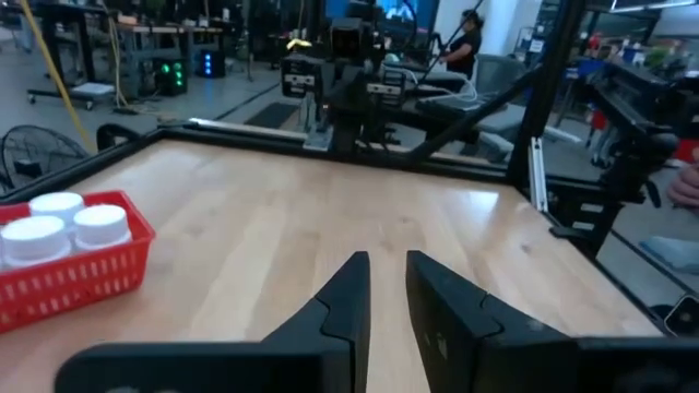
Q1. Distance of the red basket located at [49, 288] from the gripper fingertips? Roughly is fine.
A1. 12 inches

